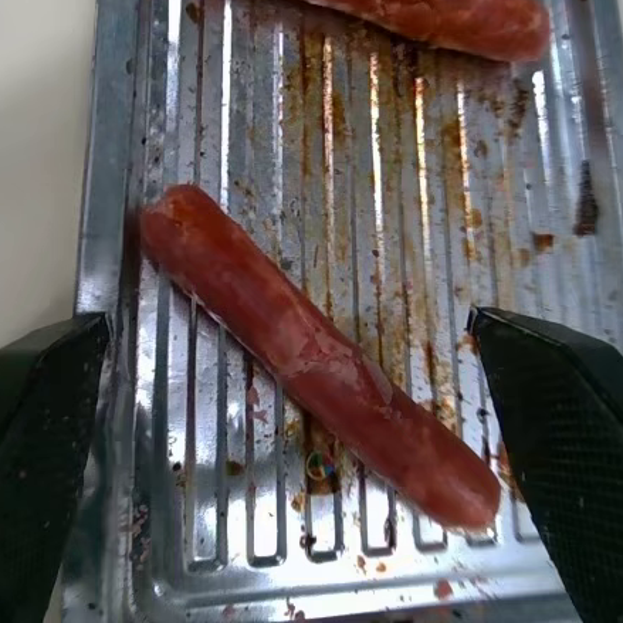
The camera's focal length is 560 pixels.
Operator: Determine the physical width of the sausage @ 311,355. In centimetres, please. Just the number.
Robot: 1.7
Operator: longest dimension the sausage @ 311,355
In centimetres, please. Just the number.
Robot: 10.1
